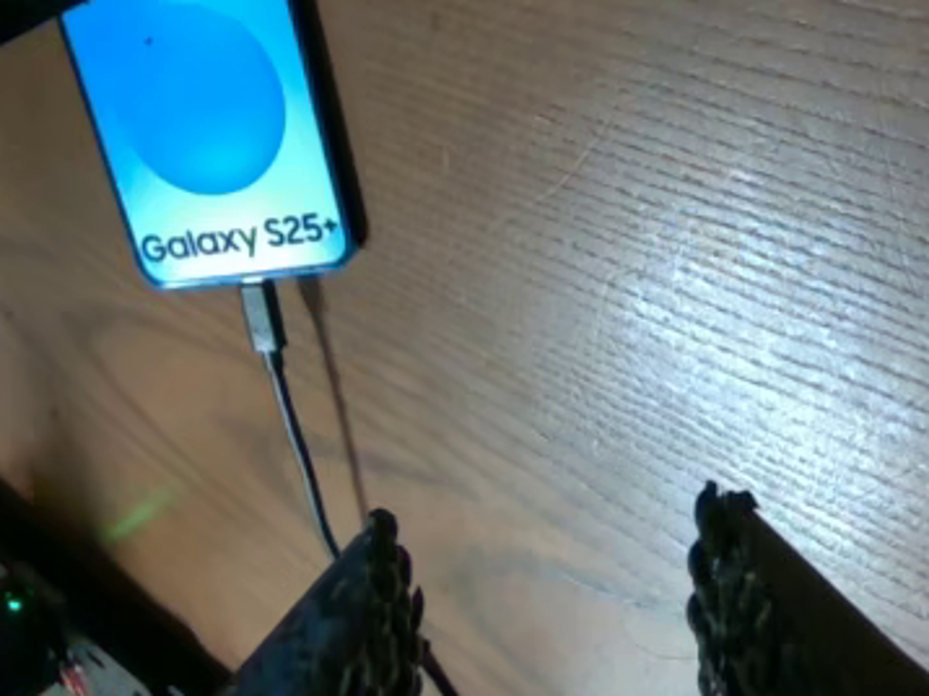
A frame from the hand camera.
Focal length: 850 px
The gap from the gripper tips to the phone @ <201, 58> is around eight inches.
